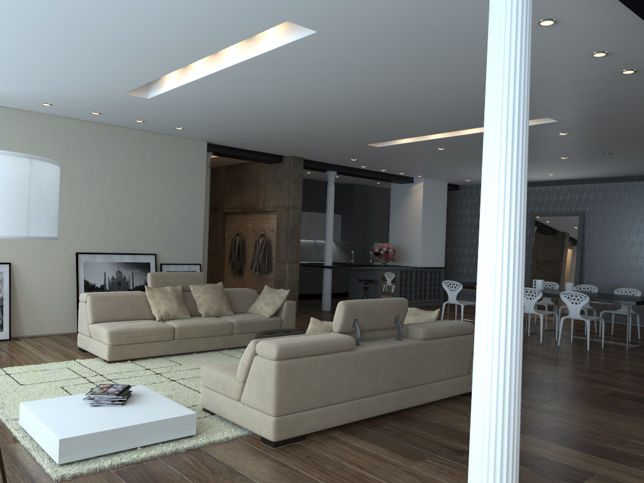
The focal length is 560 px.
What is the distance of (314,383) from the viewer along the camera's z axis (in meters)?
3.95

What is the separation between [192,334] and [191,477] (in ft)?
11.3

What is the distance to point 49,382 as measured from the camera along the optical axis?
5.14 metres

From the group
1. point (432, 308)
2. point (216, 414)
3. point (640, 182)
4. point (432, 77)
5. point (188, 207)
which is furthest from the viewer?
point (432, 308)

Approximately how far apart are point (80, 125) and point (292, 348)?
5.64 meters

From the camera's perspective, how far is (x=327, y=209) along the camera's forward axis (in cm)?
1158

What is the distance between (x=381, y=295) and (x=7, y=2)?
935cm

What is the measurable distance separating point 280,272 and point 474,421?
8.49 metres

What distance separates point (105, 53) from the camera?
4.94 meters

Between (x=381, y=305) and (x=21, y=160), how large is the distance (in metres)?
3.00

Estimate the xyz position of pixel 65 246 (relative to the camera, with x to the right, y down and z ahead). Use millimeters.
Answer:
(-3549, 74, 7723)

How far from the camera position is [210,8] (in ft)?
12.7

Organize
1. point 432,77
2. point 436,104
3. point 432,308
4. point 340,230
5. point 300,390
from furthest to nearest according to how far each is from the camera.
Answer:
point 340,230 → point 432,308 → point 436,104 → point 432,77 → point 300,390

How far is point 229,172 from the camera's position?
1195 cm

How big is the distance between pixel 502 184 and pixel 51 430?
9.89ft

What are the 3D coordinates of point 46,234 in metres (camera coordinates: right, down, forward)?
(-1.25, -0.03, 2.52)

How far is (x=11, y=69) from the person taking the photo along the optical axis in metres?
5.52

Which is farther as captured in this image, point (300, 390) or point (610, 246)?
point (610, 246)

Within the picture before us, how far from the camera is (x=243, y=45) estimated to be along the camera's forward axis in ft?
16.4

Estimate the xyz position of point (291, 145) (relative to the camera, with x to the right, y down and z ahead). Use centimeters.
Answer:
(-51, -159, 925)

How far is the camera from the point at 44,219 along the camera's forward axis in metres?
2.51

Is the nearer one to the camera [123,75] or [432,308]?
[123,75]

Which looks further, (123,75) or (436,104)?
(436,104)
